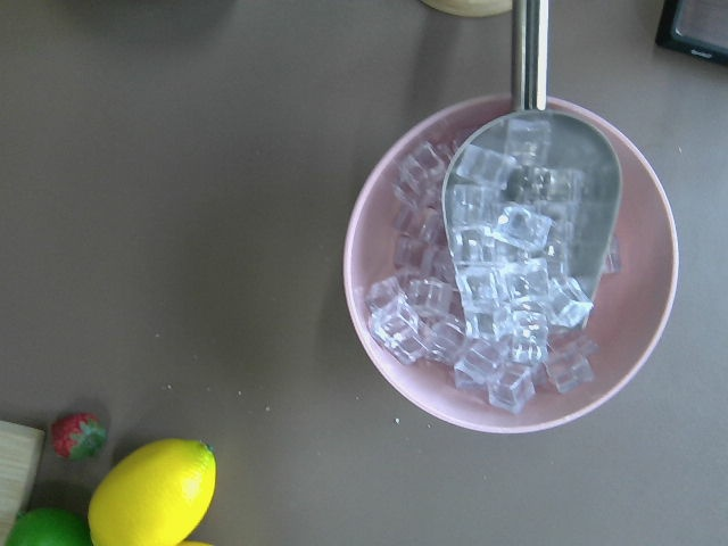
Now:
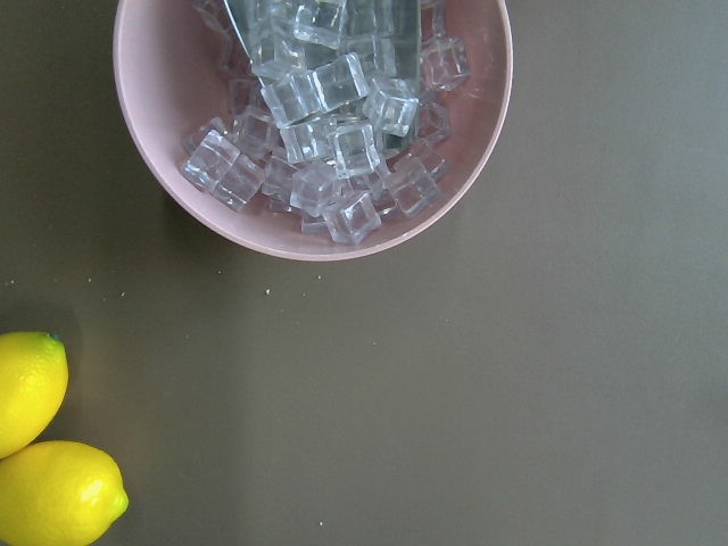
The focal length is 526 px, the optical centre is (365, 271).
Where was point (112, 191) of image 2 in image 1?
[272, 315]
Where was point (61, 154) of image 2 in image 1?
[233, 276]
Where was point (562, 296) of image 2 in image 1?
[658, 451]
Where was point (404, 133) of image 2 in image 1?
[572, 325]
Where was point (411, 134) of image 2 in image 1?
[578, 326]
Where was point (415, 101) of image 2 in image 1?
[589, 303]
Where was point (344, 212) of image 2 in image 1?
[509, 386]
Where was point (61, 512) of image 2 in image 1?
out of view
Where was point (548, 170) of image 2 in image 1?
[659, 338]
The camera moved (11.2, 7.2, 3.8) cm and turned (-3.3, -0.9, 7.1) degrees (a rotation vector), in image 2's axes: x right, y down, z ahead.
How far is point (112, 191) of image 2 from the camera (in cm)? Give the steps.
Same point in image 1: (272, 315)
Lens distortion: small
With the camera's turn undone = (272, 315) rotated by (3.3, 0.9, -7.1) degrees = (285, 295)
Parallax in x = 285 - 112 = 173 px
Pixels from centre = 285 - 365 = -80 px
Depth = (focal length * move right - pixels from centre * move ahead) / parallax = (526 * 11.2 - (-80) * 3.8) / 173 = (5891.2 - (-304)) / 173 = 6195.2 / 173 = 35.8 cm
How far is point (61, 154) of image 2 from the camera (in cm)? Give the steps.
Same point in image 1: (233, 276)
Lens distortion: small
With the camera's turn undone = (233, 276) rotated by (3.3, 0.9, -7.1) degrees = (241, 262)
Parallax in x = 241 - 61 = 180 px
Pixels from centre = 241 - 365 = -124 px
Depth = (focal length * move right - pixels from centre * move ahead) / parallax = (526 * 11.2 - (-124) * 3.8) / 180 = (5891.2 - (-471.2)) / 180 = 6362.4 / 180 = 35.3 cm
